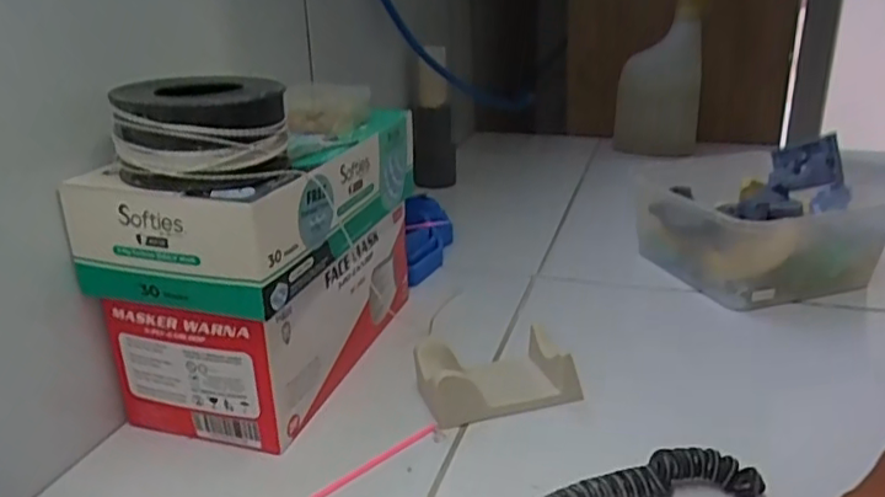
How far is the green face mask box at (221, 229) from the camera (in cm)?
42.9
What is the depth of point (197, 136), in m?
0.324
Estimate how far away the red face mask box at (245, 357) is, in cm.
46.5
